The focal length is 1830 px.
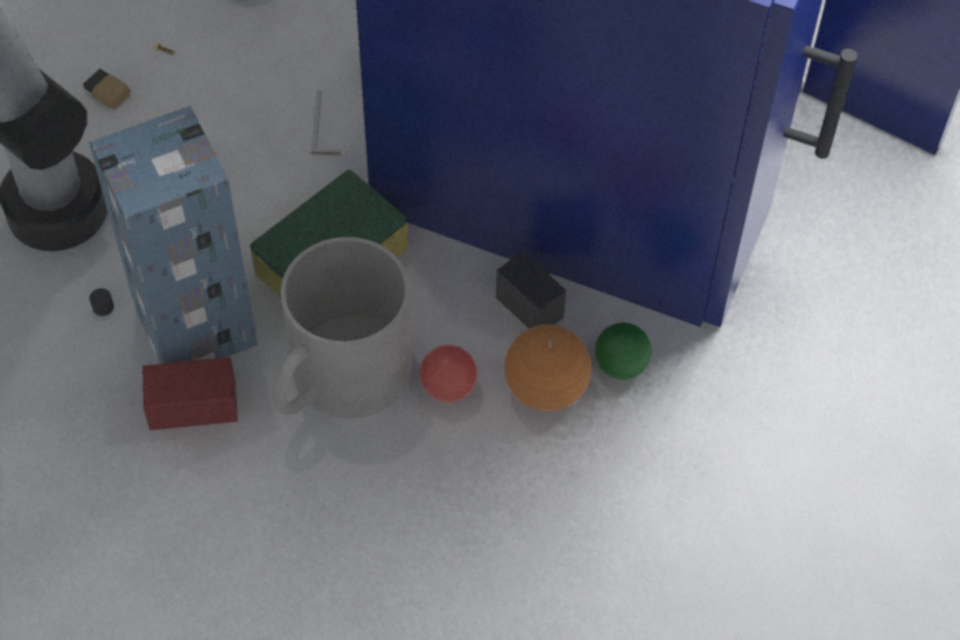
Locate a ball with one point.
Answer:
[448, 373]

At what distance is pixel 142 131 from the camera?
122.7 cm

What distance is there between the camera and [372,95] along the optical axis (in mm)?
1327

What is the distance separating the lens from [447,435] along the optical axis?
1346mm

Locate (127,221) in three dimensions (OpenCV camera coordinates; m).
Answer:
(-0.230, -0.064, 1.194)

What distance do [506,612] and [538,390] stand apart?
6.33 inches

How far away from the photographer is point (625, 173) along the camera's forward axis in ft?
4.200

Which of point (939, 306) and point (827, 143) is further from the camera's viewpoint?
point (939, 306)

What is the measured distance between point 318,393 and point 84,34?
16.69 inches

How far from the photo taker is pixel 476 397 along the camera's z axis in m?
1.363

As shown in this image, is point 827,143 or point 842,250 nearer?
point 827,143

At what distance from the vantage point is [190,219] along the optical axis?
48.13 inches

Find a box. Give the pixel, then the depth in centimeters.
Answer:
(177, 237), 123.2 centimeters

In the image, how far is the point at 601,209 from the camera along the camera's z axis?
4.352 ft

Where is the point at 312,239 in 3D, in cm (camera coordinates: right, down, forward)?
(-12.7, -6.1, 138.8)

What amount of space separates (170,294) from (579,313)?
31.8 centimetres

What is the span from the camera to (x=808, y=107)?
151.3 cm

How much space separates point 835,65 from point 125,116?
1.938 ft
